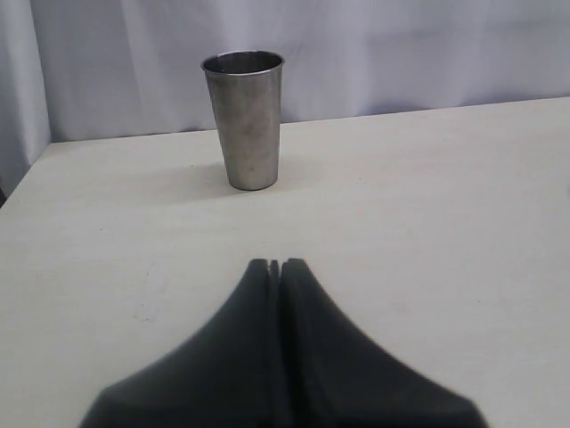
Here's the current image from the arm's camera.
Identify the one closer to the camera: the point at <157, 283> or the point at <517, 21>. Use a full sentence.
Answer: Measured from the camera, the closer of the point at <157, 283> and the point at <517, 21> is the point at <157, 283>.
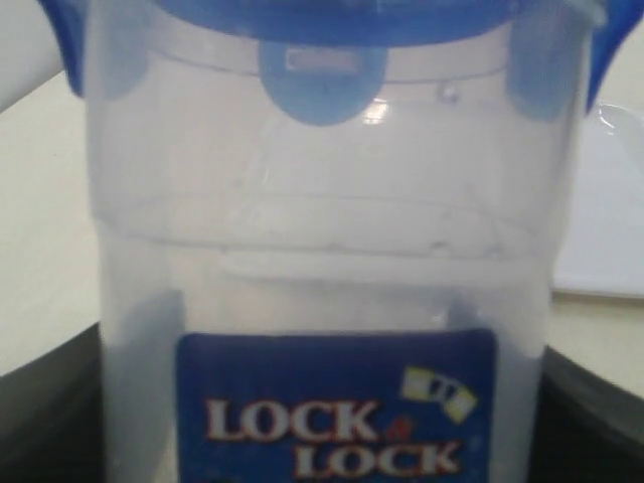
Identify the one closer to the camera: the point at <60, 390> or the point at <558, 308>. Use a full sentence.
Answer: Measured from the camera, the closer of the point at <60, 390> and the point at <558, 308> is the point at <60, 390>.
